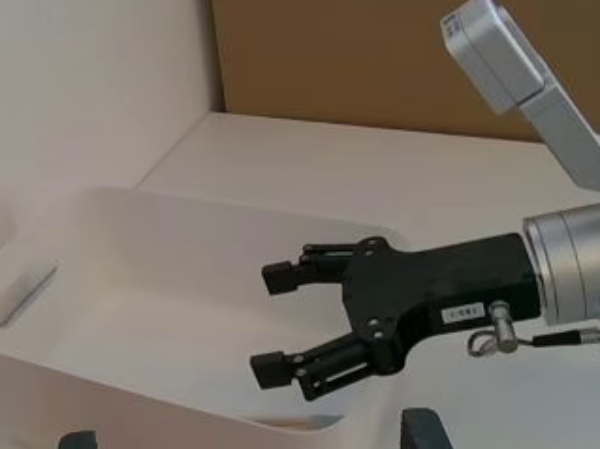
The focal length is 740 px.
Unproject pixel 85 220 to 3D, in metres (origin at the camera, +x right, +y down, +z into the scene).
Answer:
(-0.183, -0.003, 0.617)

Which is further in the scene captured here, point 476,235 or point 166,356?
point 476,235

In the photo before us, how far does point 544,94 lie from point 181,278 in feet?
1.262

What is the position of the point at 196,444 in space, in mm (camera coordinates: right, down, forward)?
(-61, 128, 432)

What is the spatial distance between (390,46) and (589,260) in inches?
19.57

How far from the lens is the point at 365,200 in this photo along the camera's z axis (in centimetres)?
76.7

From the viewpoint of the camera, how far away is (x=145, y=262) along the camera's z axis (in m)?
0.633

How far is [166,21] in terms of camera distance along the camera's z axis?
830mm

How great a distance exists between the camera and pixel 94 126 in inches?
28.93

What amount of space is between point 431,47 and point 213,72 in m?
0.290

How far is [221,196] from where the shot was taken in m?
0.792

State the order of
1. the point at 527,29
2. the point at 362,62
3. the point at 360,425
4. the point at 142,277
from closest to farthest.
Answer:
the point at 360,425
the point at 142,277
the point at 527,29
the point at 362,62

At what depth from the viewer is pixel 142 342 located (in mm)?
617

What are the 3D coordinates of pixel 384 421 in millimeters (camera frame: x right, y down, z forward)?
(59, 140, 540)

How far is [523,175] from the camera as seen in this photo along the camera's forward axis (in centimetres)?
77.9

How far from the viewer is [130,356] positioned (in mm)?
603

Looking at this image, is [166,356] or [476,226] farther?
[476,226]

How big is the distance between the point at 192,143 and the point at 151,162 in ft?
0.221

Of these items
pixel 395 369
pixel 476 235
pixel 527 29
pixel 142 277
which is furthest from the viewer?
pixel 527 29

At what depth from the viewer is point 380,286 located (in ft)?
1.312

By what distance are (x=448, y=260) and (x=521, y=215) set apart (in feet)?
1.152

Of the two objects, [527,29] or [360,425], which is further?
[527,29]

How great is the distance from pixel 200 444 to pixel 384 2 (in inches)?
21.03
